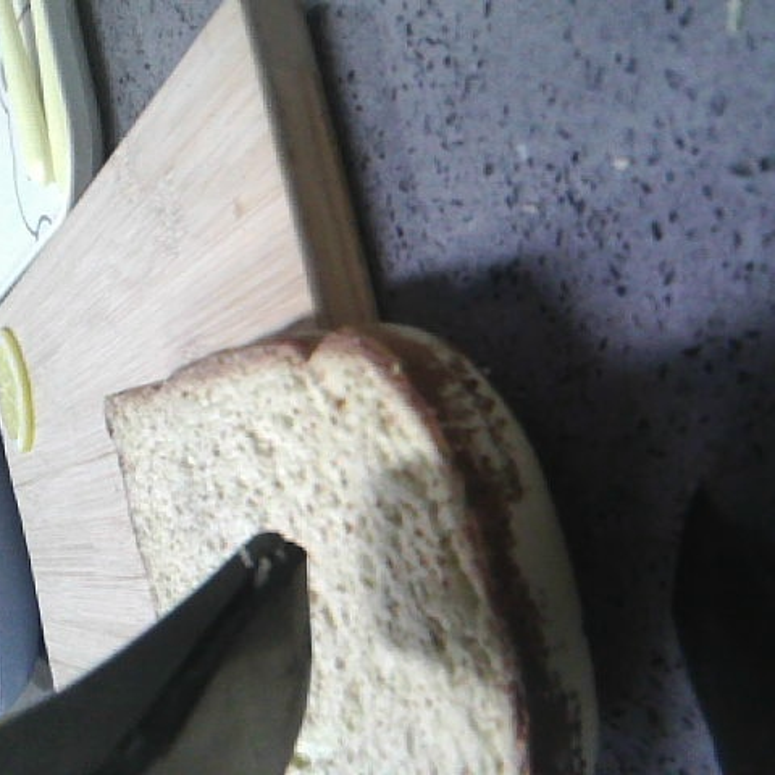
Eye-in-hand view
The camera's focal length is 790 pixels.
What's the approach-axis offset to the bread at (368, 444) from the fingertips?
~1.9 centimeters.
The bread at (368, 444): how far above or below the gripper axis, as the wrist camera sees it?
Up 1.3 centimeters.
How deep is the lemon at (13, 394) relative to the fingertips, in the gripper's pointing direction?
~22.9 centimeters.
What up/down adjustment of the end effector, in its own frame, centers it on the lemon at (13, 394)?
Down 6.4 centimeters.
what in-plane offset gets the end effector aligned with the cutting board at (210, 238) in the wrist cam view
Left 6.9 centimeters; up 3.1 centimeters.
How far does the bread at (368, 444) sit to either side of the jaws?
Left 2.0 centimeters.
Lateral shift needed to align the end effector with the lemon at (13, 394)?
Left 20.8 centimeters.
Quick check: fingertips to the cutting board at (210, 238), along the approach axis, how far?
~10.0 centimeters.
